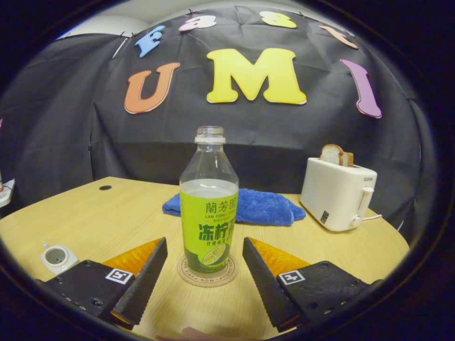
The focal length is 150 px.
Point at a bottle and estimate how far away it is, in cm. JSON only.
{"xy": [209, 179], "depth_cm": 14.1}
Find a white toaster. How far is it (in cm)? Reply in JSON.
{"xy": [338, 185], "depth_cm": 23.7}
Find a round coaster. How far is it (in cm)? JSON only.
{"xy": [201, 280], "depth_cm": 16.4}
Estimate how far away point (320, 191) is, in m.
0.310
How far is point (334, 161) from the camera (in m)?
0.288
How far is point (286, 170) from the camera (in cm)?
46.7
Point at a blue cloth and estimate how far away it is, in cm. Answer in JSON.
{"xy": [264, 209], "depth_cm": 35.2}
